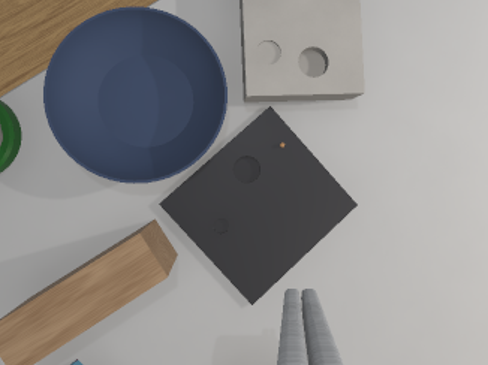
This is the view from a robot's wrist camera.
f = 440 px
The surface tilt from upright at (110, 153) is 45°.
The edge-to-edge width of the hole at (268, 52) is 25 millimetres.
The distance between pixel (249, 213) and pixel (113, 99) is 187 millimetres.
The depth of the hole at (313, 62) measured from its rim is 15 millimetres.
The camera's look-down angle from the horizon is 86°.
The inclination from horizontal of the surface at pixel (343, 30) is 0°.
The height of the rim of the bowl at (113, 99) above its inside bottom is 48 millimetres.
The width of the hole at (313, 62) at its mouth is 32 millimetres.
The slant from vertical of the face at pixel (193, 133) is 48°.
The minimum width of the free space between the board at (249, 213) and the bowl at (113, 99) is 24 millimetres.
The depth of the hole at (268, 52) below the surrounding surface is 4 millimetres.
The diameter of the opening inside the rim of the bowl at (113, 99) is 164 millimetres.
